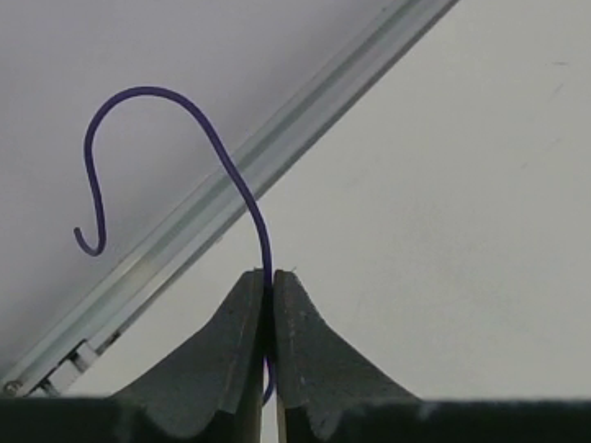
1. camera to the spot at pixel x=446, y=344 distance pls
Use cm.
Approximately 48.4 cm.
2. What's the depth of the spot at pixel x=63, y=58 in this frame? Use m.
It's about 0.331 m away.
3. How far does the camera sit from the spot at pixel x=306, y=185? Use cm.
53.0 cm or so.
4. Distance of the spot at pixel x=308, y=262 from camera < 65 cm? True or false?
True
